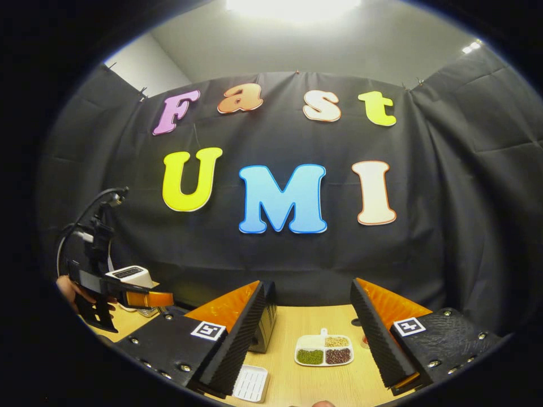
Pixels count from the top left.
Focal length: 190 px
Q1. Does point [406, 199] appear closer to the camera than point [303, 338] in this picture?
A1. No.

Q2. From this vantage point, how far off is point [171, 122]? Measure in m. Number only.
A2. 0.760

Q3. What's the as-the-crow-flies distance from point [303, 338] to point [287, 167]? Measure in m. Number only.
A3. 0.671

